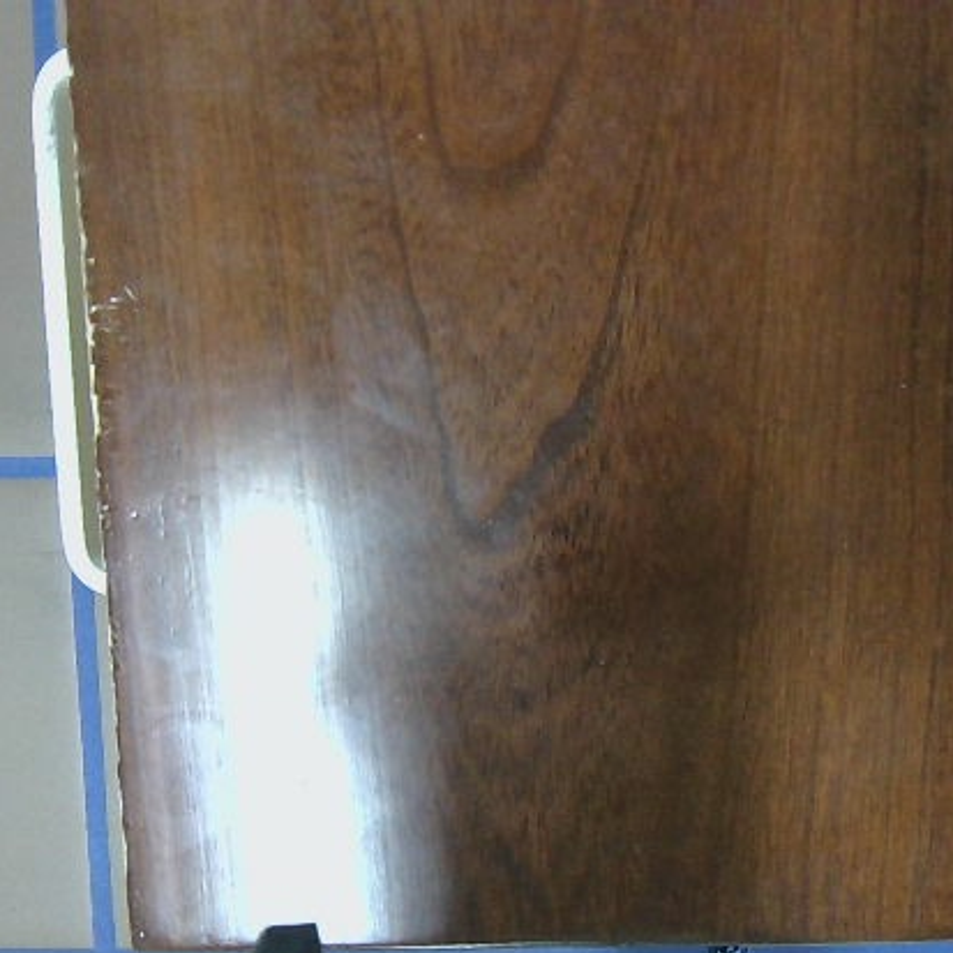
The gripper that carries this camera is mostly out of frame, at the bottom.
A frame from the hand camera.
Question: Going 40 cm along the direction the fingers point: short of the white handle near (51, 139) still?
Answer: No.

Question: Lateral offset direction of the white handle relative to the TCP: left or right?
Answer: Left, I think.

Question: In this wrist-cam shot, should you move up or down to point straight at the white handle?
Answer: Head up to aim at the white handle.

